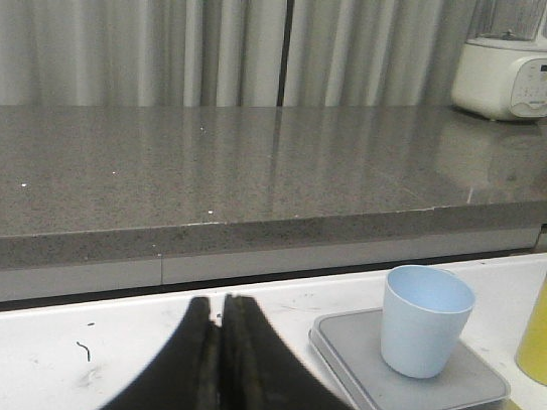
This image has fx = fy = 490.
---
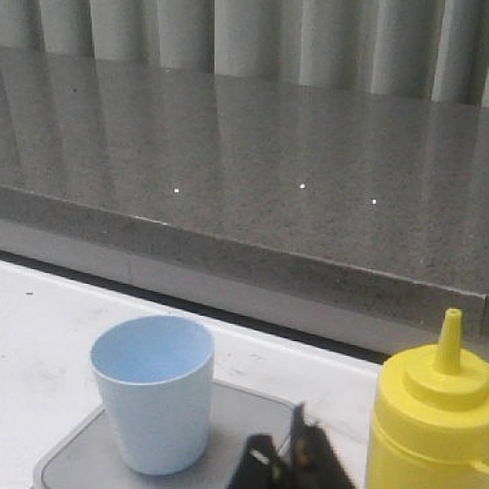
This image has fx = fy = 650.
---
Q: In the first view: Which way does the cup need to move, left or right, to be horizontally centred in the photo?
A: Left.
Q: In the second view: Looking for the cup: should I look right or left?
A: Left.
